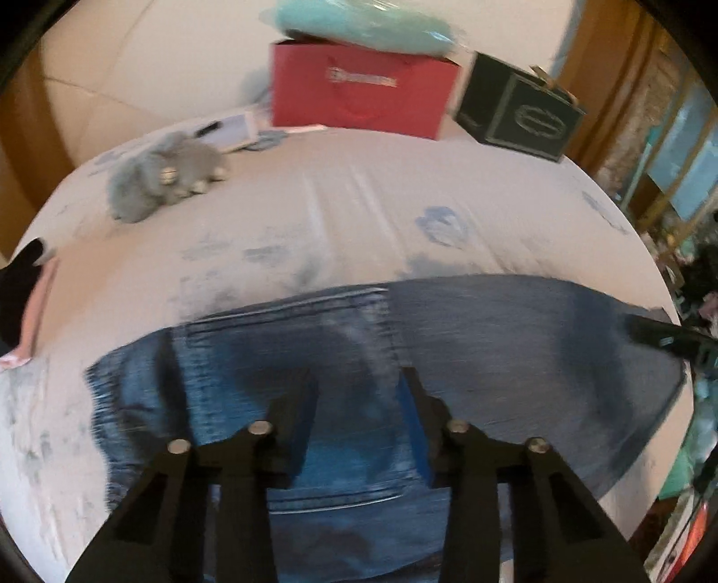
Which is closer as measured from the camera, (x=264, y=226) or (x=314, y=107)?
(x=264, y=226)

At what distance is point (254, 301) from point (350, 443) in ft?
0.458

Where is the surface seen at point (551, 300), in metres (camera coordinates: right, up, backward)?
(0.167, 0.004, -0.195)

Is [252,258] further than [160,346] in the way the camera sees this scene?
Yes

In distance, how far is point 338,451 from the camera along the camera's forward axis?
0.128 meters

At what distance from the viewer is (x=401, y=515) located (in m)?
0.122

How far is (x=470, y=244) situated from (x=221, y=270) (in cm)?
25.5

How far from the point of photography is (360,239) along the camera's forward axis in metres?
0.261

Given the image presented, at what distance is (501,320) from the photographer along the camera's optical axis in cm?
18.1

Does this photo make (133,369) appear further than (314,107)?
No

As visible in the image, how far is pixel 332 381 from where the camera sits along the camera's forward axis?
0.143m

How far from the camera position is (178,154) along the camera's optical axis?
227mm

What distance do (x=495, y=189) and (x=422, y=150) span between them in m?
0.125

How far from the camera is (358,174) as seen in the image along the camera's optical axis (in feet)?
1.028

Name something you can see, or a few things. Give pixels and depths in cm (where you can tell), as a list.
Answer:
- folded blue denim jeans (359, 359)
- grey plush toy (162, 175): 22.3 cm

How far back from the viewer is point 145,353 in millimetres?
132

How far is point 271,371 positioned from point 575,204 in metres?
0.590

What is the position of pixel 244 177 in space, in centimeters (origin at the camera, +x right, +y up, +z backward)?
(-13.7, 15.6, -29.2)
